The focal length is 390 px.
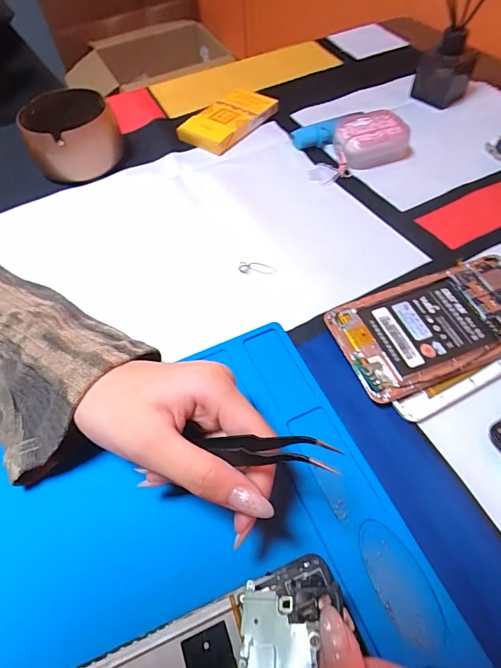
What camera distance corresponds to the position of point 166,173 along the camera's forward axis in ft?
1.276

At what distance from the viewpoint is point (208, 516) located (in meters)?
0.210

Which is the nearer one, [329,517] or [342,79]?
[329,517]

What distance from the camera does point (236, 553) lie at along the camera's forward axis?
0.652ft

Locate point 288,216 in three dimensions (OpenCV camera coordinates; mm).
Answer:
(36, -111, 374)

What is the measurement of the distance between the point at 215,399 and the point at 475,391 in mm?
165

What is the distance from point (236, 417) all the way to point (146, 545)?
0.296 feet

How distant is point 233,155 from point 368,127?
13.1 cm

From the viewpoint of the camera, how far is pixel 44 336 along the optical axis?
0.704 ft

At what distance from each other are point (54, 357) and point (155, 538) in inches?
4.30

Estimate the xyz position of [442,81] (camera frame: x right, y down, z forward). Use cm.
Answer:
(20.4, -26.9, 41.9)

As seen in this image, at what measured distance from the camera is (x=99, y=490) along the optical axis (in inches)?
8.70

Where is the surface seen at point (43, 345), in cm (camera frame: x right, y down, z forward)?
(-11.2, 0.6, 21.2)

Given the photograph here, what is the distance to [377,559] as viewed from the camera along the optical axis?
19.4cm

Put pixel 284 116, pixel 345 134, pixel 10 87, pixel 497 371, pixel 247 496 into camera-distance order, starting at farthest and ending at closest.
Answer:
pixel 10 87 > pixel 284 116 > pixel 345 134 > pixel 497 371 > pixel 247 496

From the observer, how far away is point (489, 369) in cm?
24.4

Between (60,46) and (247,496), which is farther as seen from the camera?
(60,46)

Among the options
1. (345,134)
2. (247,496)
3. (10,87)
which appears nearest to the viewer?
(247,496)

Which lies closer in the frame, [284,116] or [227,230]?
[227,230]

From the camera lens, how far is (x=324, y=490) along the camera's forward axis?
214 millimetres

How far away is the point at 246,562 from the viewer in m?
0.196

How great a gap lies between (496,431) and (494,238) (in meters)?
0.166

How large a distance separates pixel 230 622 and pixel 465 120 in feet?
1.569
